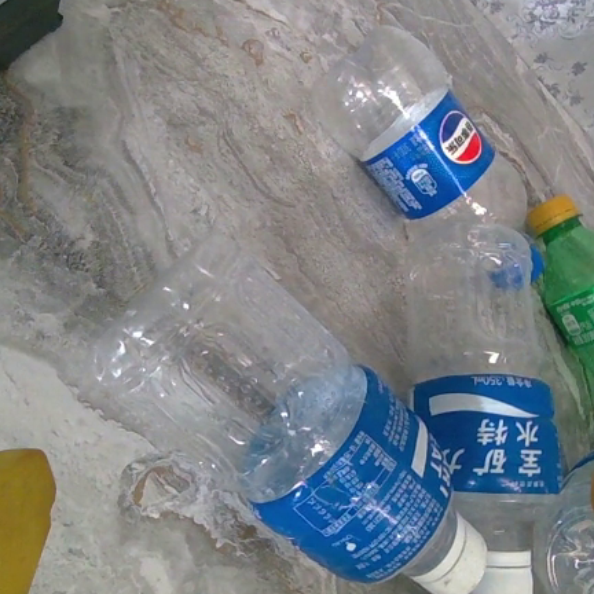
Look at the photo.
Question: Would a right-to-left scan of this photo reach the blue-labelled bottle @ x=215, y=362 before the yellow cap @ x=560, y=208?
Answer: no

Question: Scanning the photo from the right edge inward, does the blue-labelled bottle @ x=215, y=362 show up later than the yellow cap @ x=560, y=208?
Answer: yes

